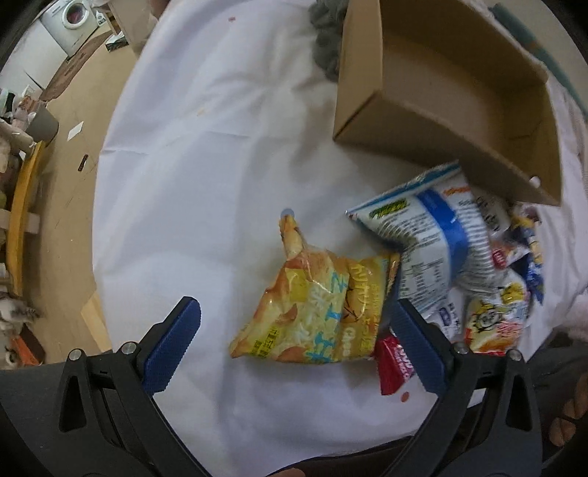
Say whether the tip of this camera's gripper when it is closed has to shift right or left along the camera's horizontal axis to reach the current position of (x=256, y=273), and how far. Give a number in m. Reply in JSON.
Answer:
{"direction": "left", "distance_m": 0.028}

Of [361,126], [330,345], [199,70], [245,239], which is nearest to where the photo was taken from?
[330,345]

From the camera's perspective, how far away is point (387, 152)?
0.179 metres

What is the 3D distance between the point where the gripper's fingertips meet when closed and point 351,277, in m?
0.037

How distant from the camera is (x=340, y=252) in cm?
16.7

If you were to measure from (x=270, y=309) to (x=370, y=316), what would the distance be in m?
0.060

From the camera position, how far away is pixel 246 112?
0.177 m

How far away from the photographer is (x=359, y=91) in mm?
116

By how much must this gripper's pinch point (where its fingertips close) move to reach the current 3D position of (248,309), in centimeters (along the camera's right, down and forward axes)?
(-3.3, 1.8, 2.4)

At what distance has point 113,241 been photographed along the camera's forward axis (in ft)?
0.501

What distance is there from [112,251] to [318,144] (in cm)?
20.4

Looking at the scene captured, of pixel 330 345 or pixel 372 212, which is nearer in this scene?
pixel 330 345

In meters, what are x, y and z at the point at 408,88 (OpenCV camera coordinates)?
(0.122, -0.158, 0.184)

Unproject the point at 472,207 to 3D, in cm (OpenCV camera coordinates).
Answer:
(12.6, -1.9, 12.4)

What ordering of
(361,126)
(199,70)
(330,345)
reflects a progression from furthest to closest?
1. (199,70)
2. (361,126)
3. (330,345)

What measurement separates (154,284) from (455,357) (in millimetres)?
190

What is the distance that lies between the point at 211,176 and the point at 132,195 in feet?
0.262

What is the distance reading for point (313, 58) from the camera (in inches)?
7.69

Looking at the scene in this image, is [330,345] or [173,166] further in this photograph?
[173,166]

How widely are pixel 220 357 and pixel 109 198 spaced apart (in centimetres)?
17.7

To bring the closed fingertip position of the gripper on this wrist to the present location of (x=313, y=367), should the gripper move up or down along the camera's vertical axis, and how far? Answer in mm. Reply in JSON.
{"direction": "down", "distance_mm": 63}

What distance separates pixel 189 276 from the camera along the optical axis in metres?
0.154

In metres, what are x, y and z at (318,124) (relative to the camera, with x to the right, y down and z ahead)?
(0.021, -0.097, 0.181)

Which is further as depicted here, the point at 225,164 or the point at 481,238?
the point at 225,164

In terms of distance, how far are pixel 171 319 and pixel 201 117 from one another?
0.174 m

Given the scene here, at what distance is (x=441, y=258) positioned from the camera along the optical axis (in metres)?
0.116

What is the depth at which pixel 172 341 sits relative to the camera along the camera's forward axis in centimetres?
7.4
